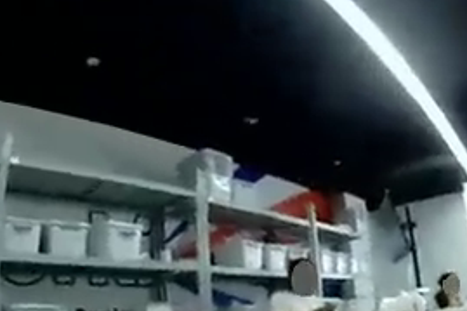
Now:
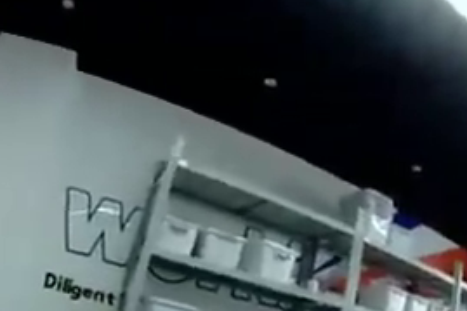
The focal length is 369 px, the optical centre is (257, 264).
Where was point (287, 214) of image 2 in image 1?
[127, 190]
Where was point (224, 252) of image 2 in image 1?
[71, 242]
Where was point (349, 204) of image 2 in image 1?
[187, 167]
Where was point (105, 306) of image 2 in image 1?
out of view
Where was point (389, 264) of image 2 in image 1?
[240, 220]
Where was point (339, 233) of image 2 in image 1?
[182, 198]
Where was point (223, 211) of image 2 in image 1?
[63, 200]
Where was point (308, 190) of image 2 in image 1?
[145, 162]
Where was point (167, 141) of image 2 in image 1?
out of view
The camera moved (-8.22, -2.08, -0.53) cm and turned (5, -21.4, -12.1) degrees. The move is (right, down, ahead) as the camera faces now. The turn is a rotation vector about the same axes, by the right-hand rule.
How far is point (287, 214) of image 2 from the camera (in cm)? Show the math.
In image 1: (127, 190)
Lens distortion: too large to triangulate
Depth ≈ 272.5 cm
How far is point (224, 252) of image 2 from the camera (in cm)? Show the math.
In image 1: (71, 242)
Lens distortion: too large to triangulate
Depth ≈ 241.2 cm
